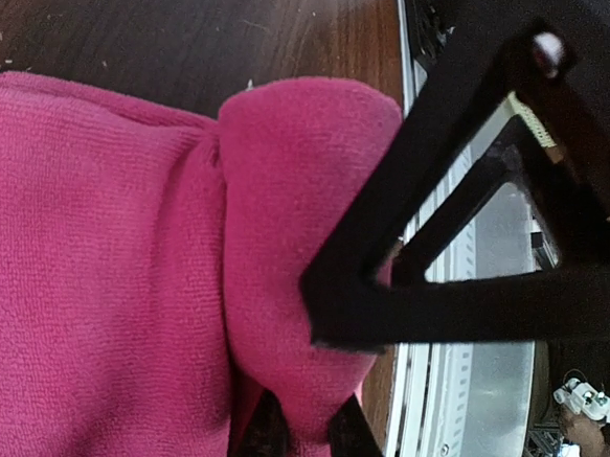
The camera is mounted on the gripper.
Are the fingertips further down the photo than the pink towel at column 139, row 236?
yes
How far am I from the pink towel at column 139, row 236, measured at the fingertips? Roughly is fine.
about 0.06 m
